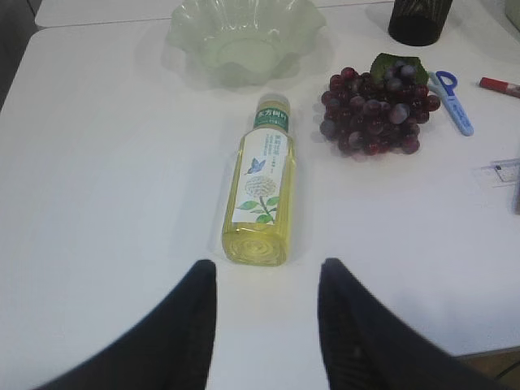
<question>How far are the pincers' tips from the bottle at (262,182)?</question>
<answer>0.252 meters</answer>
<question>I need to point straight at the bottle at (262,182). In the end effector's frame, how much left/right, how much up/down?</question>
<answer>0.001 meters to the left, 0.061 meters down</answer>
